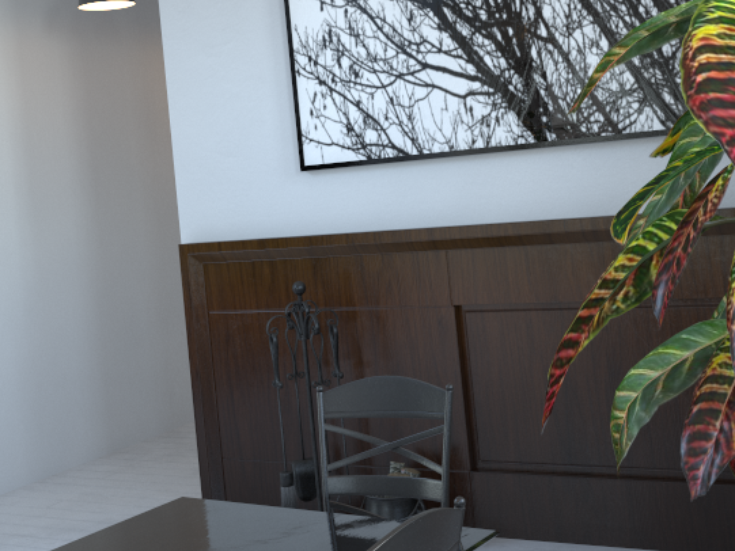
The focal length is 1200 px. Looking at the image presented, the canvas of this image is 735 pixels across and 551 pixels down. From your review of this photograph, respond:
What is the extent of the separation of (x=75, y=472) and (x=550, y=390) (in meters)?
4.02

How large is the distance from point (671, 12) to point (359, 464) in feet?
9.06

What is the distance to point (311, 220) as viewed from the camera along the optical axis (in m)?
5.13

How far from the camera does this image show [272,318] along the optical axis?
15.9ft

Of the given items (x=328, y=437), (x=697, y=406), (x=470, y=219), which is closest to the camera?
(x=697, y=406)

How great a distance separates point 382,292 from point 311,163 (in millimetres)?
618

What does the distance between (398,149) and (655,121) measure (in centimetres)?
103

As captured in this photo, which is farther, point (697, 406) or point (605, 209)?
point (605, 209)

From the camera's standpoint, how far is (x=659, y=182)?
122 inches

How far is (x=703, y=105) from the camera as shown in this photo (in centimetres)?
247

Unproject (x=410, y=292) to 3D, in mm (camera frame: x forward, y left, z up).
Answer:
(4919, -173, -65)

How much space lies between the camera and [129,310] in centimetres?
714

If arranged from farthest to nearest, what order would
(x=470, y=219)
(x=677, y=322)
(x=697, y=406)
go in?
(x=470, y=219), (x=677, y=322), (x=697, y=406)

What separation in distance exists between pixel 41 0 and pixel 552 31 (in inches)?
129

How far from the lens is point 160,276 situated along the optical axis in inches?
292

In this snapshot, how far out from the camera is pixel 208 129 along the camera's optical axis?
5327 mm

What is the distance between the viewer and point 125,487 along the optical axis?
613 cm

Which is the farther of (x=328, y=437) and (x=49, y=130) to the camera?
(x=49, y=130)

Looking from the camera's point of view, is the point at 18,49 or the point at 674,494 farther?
the point at 18,49

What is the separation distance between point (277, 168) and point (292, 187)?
11 cm

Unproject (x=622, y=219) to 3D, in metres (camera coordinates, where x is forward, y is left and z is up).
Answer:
(3.05, -0.63, 0.14)

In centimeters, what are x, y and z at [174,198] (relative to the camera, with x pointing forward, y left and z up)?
(755, 122, 48)

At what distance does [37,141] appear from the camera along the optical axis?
21.2 ft
